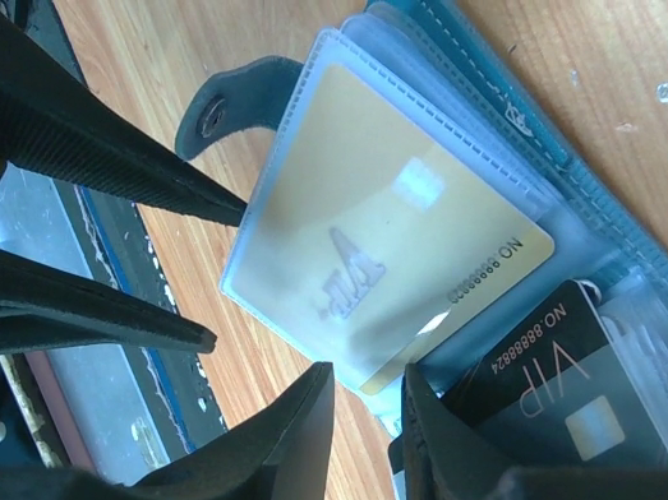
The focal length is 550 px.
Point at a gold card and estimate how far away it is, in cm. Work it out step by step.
Position in the image: (385, 245)
Edges: (270, 166), (464, 324)
Size in pixels = √((464 - 270)² + (324 - 166)²) = 250 px
Physical size ≈ 5.6 cm
Distance from the camera = focal length · physical size / size in pixels = 550 · 5.6 / 250 = 12.3 cm
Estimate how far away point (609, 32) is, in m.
0.092
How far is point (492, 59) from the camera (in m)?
0.103
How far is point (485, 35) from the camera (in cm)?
10.9
